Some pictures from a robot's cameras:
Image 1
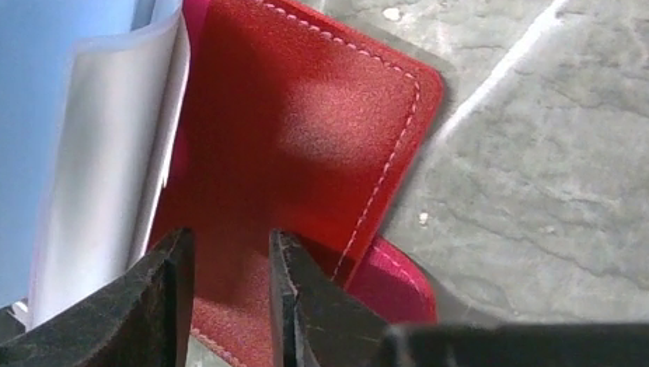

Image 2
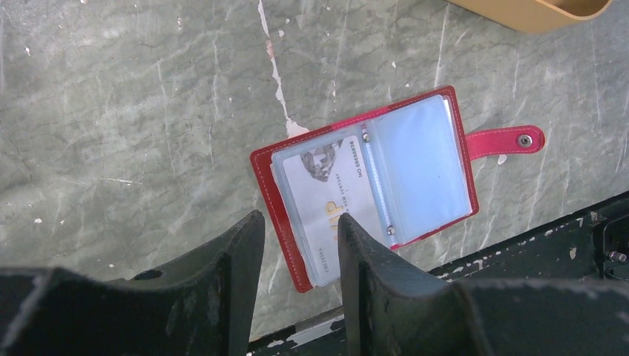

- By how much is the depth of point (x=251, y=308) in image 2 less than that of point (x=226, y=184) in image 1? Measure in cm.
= 4.2
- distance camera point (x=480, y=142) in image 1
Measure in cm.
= 12.5
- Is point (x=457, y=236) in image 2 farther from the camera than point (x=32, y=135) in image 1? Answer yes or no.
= Yes
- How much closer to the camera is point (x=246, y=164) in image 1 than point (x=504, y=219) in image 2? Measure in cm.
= 12.5
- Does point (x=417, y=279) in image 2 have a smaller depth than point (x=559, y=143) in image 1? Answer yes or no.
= Yes
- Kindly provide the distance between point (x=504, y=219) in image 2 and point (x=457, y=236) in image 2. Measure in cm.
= 5.0
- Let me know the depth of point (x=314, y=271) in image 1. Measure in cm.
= 11.2
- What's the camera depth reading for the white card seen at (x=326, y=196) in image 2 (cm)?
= 20.9
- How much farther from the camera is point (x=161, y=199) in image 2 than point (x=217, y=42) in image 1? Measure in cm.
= 4.8
